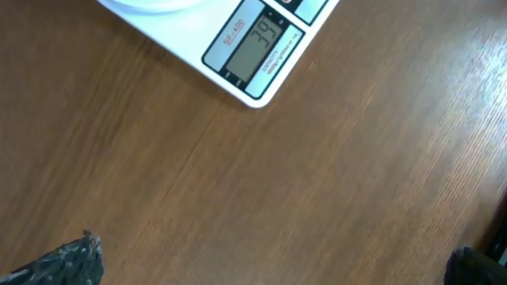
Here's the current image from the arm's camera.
1. Q: lateral offset of the scale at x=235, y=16 from the end effector's fingertips.
Left 3.5cm.
2. Along the viewing direction, how far away is the scale?
28.8cm.
3. How far above or below the gripper's pointing line does the scale sit in the in-hand camera?
Up 2.7cm.
